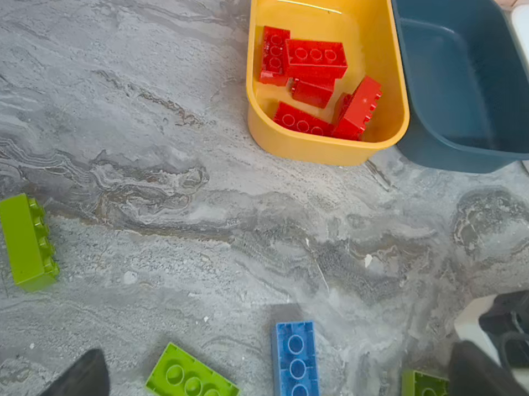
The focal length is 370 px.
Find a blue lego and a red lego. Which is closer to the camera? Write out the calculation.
Blue lego: pixel (291, 334), depth ≈ 30.1 cm
Red lego: pixel (314, 58), depth ≈ 38.1 cm
Compare the depths: 30.1 < 38.1
Answer: blue lego
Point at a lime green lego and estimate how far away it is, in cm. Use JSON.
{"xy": [26, 231], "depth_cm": 27.6}
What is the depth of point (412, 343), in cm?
33.6
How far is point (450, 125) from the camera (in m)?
0.457
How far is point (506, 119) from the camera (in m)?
0.447
